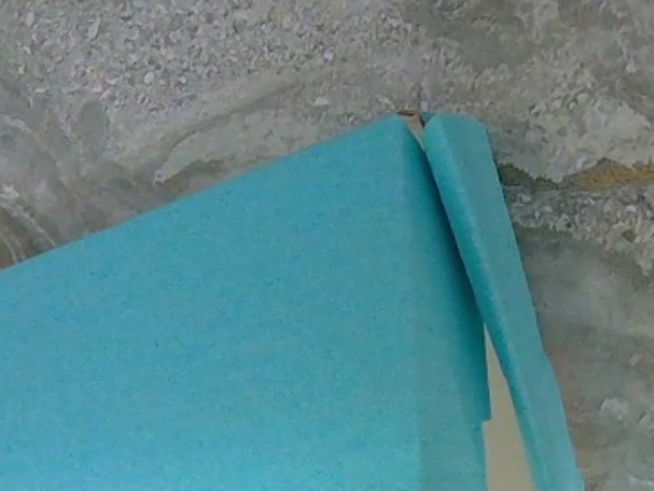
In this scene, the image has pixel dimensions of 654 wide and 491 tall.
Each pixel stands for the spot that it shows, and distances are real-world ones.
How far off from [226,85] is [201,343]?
64 millimetres

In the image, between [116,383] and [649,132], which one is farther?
[116,383]

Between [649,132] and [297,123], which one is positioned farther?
[297,123]

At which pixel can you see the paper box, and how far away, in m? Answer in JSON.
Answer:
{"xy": [140, 407], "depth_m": 0.132}

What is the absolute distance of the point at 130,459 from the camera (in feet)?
0.42

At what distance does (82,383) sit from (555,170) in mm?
102

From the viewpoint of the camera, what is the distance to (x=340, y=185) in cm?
12.5

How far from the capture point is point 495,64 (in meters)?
0.13

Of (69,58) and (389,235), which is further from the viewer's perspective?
(69,58)

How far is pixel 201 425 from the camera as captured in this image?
0.12 m

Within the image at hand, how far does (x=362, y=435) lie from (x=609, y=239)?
6.0 centimetres

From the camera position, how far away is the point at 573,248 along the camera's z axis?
12.9cm

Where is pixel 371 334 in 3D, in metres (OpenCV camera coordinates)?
(0.007, 0.014, 0.107)

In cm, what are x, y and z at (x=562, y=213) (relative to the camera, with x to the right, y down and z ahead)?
(4.4, -0.6, 12.9)

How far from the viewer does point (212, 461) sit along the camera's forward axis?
11.5cm

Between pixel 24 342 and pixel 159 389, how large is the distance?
50 millimetres

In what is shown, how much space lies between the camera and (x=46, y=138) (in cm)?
19.9

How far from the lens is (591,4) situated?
0.396 ft
